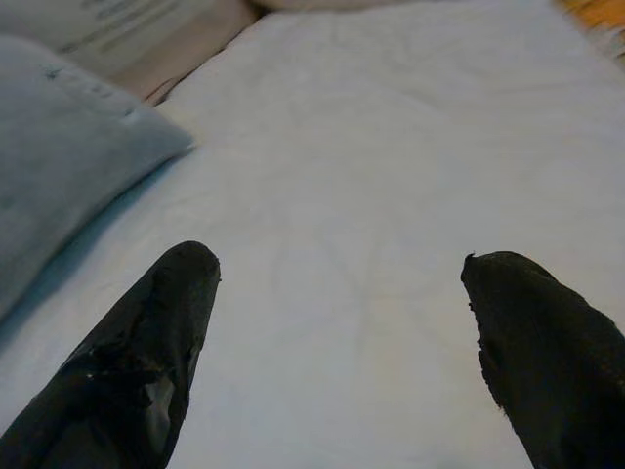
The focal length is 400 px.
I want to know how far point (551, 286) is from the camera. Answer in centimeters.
7.9 cm
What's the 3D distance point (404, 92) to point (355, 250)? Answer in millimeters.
335 mm
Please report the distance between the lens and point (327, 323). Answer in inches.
11.8 in
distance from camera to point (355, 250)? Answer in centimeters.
35.3 cm
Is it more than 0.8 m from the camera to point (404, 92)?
nope
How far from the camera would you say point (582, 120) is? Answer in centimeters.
46.7 cm
